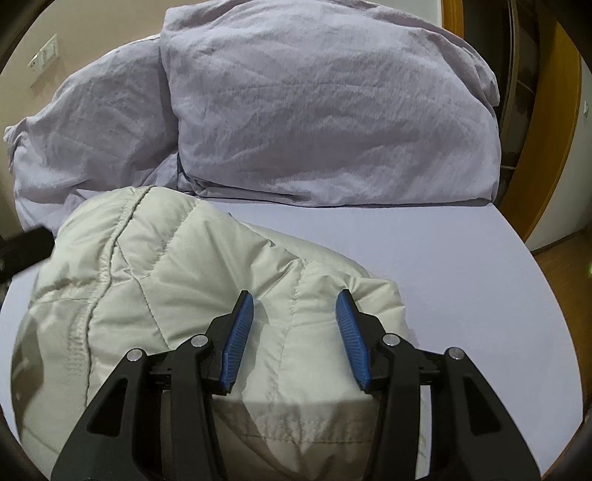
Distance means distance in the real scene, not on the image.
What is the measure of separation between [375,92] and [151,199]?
259 millimetres

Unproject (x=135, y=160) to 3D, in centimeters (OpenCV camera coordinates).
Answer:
(-26.4, -13.4, 29.4)

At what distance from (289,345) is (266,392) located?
27 millimetres

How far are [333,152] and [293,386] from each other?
253 mm

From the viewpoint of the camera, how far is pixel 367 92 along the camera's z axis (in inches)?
8.51

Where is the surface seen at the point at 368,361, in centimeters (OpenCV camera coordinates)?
(2.5, 4.1, 6.8)

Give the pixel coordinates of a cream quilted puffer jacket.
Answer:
[178,266]

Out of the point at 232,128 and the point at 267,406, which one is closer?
the point at 267,406

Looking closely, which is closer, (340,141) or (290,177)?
(340,141)

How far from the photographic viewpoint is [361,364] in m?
0.069

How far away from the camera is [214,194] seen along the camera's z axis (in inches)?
13.35

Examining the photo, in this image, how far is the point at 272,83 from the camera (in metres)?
0.214

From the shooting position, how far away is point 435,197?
0.291 m

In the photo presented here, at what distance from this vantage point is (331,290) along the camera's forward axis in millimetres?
128

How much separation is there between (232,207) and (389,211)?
221 millimetres

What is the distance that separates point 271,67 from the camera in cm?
20.5

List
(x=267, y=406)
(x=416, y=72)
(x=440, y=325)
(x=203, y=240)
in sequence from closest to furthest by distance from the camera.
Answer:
(x=267, y=406) → (x=203, y=240) → (x=440, y=325) → (x=416, y=72)

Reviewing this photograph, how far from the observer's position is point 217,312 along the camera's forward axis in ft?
0.378
